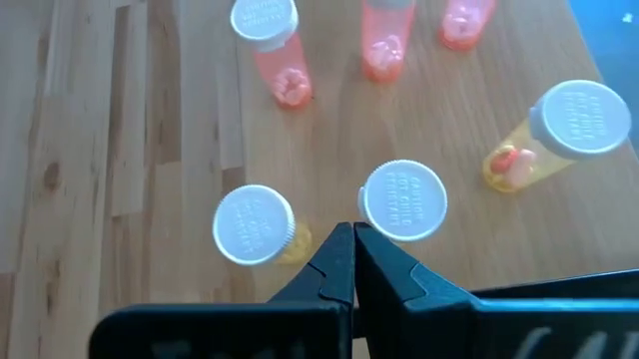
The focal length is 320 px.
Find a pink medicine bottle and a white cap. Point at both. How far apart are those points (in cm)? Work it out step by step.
Pink medicine bottle: pixel (265, 20), depth ≈ 12.8 cm
White cap: pixel (254, 219), depth ≈ 10.5 cm
Offset in the image plane ≈ 7.7 cm
Depth offset = 12.8 - 10.5 = 2.3 cm
Total distance = √(offset in the image plane² + depth offset²) = √(7.7² + 2.3²) = 8.0 cm
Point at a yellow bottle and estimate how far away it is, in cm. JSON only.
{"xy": [575, 128], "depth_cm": 10.2}
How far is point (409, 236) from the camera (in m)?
0.099
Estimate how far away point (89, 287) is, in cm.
32.0
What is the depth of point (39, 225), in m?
0.343
